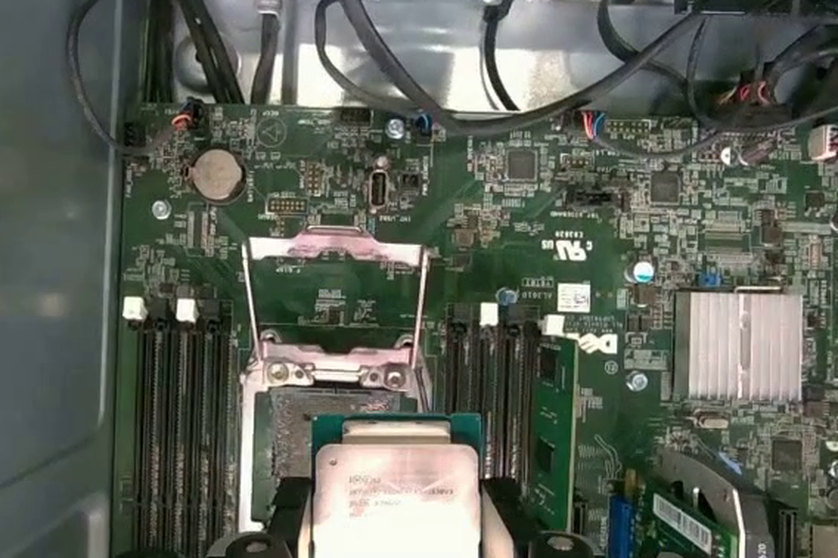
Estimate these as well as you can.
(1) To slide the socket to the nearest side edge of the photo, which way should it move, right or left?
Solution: left
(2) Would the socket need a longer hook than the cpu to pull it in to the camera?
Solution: yes
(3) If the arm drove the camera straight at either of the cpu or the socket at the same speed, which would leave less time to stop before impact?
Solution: the cpu
